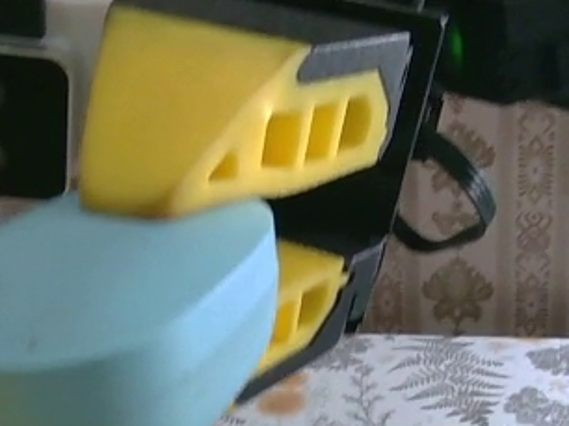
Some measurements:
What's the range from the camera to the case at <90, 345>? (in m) 0.075m
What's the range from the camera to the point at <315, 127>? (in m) 0.126m
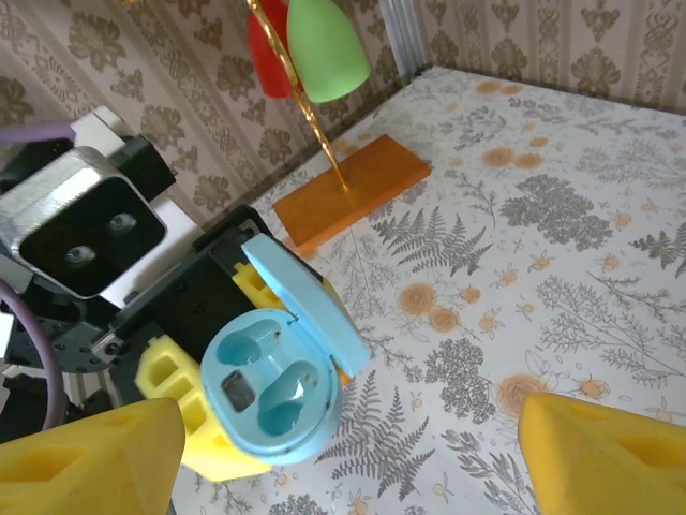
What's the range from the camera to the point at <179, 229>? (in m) 0.193m
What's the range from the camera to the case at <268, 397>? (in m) 0.135m
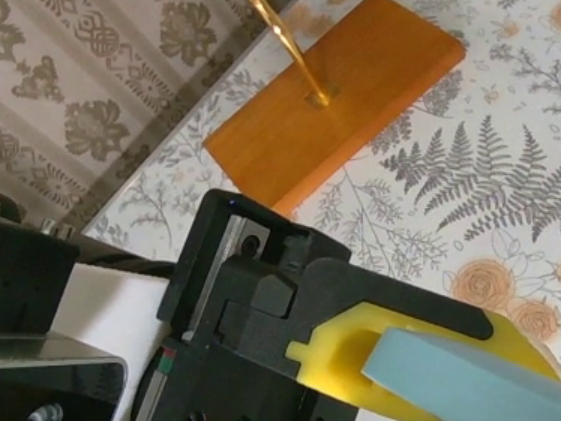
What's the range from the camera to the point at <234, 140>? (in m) 0.533m
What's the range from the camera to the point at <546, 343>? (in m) 0.328m
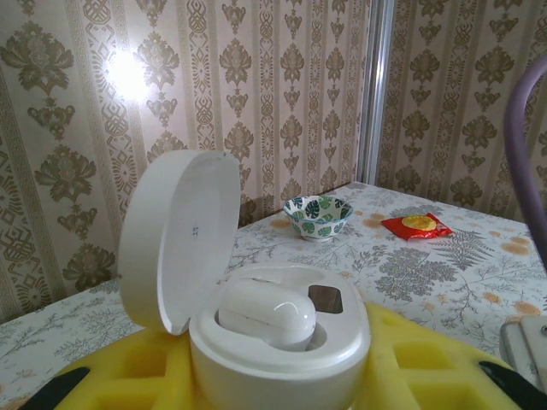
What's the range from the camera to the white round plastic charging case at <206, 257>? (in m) 0.097m
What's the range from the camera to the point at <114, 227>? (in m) 0.483m
